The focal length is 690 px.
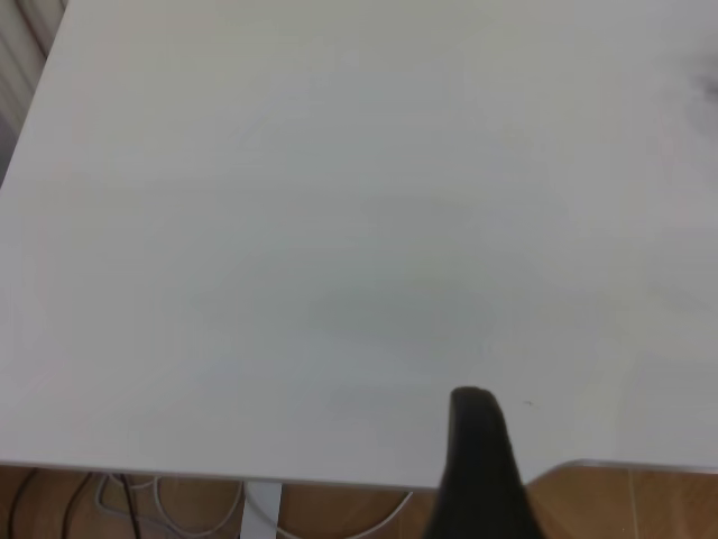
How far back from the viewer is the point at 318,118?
0.59m

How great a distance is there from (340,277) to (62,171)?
0.815 ft

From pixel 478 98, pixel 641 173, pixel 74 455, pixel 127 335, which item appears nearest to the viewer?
pixel 74 455

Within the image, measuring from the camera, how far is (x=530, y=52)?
2.030 ft

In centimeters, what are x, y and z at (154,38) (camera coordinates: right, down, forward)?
(-19.3, -21.7, 63.0)

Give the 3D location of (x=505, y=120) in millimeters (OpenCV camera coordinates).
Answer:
(118, -133, 585)

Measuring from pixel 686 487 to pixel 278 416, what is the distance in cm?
92.1

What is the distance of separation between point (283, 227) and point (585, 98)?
0.28 meters

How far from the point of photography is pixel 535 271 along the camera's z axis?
52.1 centimetres

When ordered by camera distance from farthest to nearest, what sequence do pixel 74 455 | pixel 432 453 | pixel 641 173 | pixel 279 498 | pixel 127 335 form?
pixel 279 498, pixel 641 173, pixel 127 335, pixel 74 455, pixel 432 453

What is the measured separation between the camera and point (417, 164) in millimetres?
566

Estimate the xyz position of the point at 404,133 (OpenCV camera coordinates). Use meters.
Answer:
(0.032, -0.122, 0.580)

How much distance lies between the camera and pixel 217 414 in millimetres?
472

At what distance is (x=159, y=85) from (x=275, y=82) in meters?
0.10

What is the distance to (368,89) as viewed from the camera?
602mm

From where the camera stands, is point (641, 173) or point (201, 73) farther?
point (201, 73)

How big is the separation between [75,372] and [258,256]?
0.500ft

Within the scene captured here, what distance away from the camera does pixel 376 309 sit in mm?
508

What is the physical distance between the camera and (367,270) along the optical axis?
0.52 metres

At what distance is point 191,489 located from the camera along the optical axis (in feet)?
3.70

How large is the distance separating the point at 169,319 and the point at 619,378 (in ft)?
1.06

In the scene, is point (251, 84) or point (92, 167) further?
point (251, 84)

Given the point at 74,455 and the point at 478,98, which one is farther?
the point at 478,98
